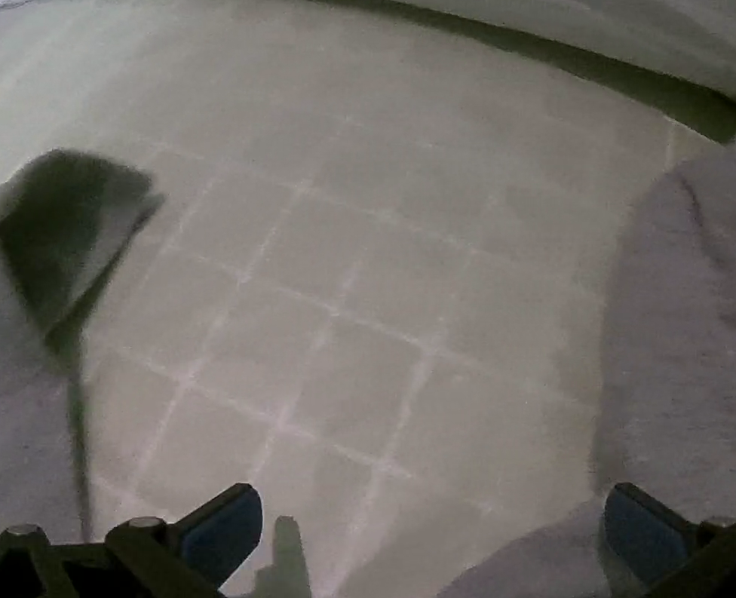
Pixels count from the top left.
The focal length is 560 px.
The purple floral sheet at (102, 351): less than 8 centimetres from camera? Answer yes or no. I don't see any purple floral sheet in this image.
In this image, is the pale green checked bed sheet at (359, 262) over 10 centimetres away from the camera? Answer yes or no. yes
